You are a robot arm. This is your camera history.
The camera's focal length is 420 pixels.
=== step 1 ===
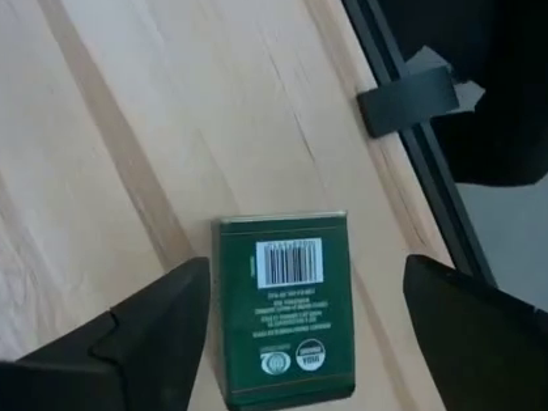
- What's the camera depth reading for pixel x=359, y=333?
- 8.6 in
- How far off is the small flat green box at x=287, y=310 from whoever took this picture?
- 6.9 in
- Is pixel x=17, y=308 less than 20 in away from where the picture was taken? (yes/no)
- Yes
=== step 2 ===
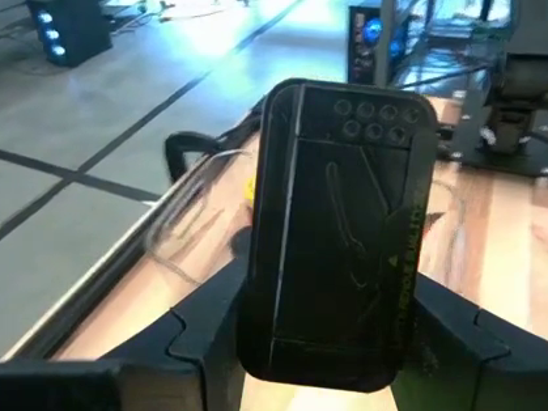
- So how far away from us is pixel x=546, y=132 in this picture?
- 22.6 in
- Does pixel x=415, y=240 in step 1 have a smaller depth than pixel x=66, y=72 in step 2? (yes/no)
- Yes
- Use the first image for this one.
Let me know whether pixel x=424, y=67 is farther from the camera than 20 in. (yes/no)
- No
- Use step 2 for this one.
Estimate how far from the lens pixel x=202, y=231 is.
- 20.6 in
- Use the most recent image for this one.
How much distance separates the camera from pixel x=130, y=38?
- 146.2 in
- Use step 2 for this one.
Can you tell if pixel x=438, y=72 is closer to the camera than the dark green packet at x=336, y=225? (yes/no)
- No
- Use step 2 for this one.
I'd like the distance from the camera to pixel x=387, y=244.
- 3.0 in
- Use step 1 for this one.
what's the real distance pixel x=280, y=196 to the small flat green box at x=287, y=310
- 2.3 in
